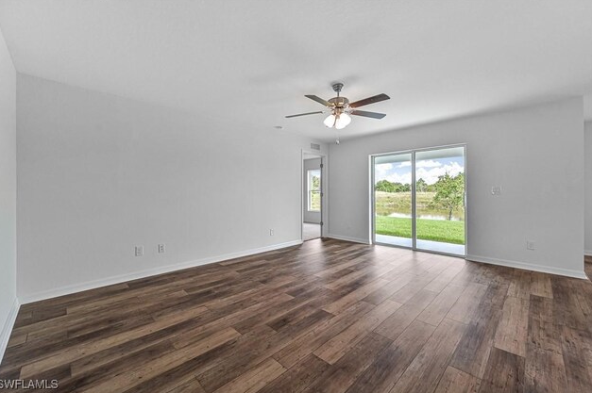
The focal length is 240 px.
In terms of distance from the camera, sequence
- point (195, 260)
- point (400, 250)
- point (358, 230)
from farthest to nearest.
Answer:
point (358, 230) → point (400, 250) → point (195, 260)

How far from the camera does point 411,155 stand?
5266 millimetres

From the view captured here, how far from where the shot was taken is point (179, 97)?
3.46 meters

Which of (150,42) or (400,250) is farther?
(400,250)

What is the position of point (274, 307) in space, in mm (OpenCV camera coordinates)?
(-237, 1213, 2614)

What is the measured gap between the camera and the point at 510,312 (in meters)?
2.50

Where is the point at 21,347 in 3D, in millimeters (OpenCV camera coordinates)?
(-2225, 1223, 1940)

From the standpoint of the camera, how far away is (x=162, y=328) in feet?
7.27

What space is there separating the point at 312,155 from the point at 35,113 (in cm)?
523

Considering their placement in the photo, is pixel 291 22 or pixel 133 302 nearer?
pixel 291 22

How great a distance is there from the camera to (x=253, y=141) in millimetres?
4940

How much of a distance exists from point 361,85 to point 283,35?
1.33 meters

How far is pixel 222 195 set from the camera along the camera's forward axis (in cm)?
448

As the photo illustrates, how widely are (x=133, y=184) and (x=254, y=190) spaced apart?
2120mm

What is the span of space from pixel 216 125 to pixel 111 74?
1.75 m

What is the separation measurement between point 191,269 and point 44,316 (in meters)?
1.72

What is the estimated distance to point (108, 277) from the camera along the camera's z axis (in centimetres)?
325

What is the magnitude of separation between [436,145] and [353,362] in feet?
14.7

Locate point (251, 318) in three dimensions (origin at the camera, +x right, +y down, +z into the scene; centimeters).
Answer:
(-44, 122, 240)

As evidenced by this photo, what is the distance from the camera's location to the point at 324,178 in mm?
6718

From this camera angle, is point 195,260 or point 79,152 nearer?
point 79,152

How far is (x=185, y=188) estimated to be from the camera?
4.01 metres

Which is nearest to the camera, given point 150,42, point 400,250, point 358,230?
point 150,42
